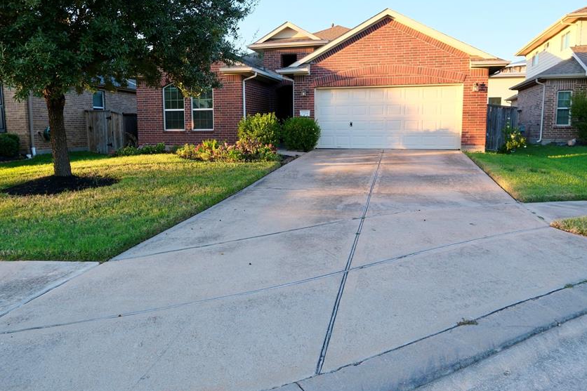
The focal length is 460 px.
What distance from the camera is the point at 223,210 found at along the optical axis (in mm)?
7608

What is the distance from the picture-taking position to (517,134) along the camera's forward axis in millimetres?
16116

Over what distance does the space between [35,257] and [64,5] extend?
4794 mm

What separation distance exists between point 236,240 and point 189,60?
4878mm

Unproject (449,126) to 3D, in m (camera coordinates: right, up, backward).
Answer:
(5.45, 2.42, -16.22)

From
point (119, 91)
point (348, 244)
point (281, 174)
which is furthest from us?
point (119, 91)

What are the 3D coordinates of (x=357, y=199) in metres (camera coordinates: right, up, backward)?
(1.15, -0.07, -8.28)

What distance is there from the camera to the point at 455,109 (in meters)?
16.1

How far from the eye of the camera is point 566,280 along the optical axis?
4.55 metres

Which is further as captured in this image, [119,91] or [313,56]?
[119,91]

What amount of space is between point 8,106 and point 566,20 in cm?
2447

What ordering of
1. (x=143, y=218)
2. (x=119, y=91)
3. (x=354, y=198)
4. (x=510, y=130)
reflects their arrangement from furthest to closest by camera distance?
(x=119, y=91)
(x=510, y=130)
(x=354, y=198)
(x=143, y=218)

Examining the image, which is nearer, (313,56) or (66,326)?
(66,326)

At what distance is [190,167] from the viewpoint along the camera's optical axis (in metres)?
11.9

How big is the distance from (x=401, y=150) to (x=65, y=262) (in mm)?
12917

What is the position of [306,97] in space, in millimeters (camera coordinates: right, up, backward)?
(477, 3626, -16952)

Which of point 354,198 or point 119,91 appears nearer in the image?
point 354,198

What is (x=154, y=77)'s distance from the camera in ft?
32.9

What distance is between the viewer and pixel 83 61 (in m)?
7.65

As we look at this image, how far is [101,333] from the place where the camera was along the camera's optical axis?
354cm

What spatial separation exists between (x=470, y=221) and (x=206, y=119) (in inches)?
504

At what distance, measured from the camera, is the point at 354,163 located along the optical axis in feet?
42.6

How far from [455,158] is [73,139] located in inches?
593
